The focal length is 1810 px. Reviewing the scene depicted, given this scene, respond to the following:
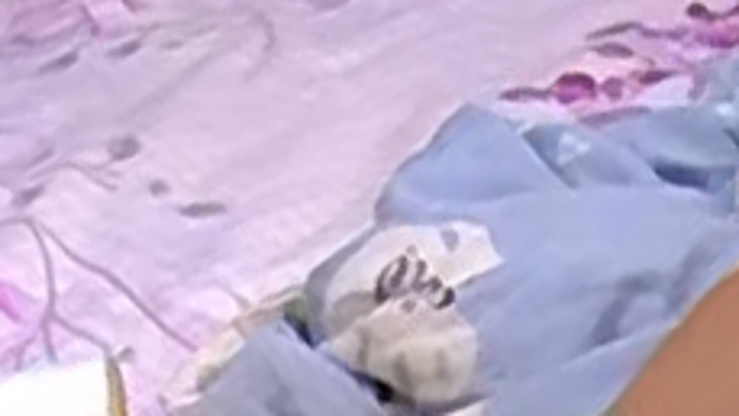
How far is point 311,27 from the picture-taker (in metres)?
1.428

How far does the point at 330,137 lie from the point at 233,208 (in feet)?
0.412

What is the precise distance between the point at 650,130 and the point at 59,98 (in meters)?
0.508

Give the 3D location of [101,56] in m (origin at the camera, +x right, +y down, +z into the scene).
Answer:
(-0.201, -0.113, 1.378)

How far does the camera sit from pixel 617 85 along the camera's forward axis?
1.276 metres

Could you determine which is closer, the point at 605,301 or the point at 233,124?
the point at 605,301

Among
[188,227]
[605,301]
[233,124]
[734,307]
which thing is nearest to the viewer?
[734,307]

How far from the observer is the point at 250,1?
146.8cm

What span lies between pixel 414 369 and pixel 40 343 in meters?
0.274

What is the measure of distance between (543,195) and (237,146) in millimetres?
385

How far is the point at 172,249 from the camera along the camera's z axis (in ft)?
3.410

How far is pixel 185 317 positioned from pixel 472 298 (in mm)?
246

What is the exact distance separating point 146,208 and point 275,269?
118 millimetres

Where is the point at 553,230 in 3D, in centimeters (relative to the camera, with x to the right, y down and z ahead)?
(8.2, 1.0, 80.6)

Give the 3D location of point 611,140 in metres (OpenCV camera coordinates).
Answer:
(0.126, -0.035, 0.941)

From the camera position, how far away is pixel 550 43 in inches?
53.82

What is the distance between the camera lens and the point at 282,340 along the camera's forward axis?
0.817 metres

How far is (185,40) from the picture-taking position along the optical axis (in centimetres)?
138.9

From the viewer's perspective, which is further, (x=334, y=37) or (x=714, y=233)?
(x=334, y=37)

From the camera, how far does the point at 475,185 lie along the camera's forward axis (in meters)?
0.869

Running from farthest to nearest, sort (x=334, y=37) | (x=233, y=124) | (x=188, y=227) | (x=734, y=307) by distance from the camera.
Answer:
(x=334, y=37)
(x=233, y=124)
(x=188, y=227)
(x=734, y=307)

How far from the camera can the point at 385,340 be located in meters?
0.762
